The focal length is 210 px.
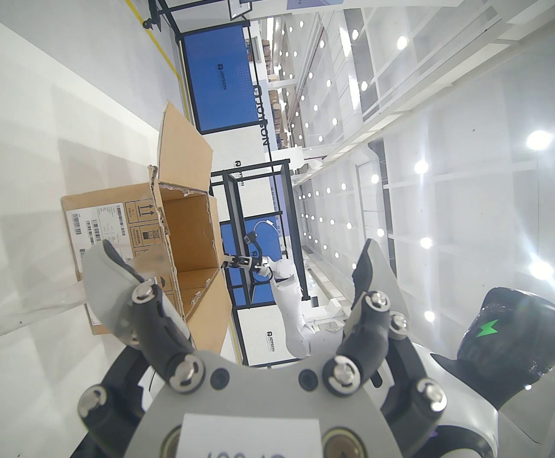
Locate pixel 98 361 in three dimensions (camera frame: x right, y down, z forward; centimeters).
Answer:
(-28.1, 21.6, 32.9)

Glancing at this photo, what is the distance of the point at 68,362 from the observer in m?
0.276

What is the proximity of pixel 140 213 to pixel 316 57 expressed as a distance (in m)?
6.620

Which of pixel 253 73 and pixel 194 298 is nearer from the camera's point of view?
pixel 194 298

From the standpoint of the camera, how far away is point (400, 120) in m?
3.971

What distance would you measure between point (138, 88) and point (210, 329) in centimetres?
227.1

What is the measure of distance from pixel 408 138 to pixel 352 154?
5.158ft

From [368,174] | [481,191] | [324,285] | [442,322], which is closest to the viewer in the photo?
[481,191]

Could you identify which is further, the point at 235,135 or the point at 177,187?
the point at 235,135

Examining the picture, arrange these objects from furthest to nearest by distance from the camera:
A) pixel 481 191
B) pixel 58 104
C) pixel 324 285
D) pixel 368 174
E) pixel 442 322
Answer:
pixel 324 285 > pixel 368 174 > pixel 442 322 > pixel 481 191 > pixel 58 104

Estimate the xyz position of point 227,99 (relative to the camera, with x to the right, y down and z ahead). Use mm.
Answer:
(-566, -2002, 3052)

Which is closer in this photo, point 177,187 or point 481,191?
point 177,187

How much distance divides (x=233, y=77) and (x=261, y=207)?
199.2cm

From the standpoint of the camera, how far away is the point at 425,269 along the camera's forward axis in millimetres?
4019

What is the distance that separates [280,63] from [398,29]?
9.641 ft

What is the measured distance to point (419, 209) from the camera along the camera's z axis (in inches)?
155.86

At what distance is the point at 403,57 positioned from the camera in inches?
131.20

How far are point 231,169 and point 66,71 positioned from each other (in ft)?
2.662

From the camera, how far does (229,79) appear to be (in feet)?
9.918

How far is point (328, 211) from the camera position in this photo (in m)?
6.596

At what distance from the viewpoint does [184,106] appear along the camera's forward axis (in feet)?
9.637

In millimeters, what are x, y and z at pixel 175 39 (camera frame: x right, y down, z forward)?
(-1347, -2911, 2938)

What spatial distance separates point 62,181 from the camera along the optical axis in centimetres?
31.3
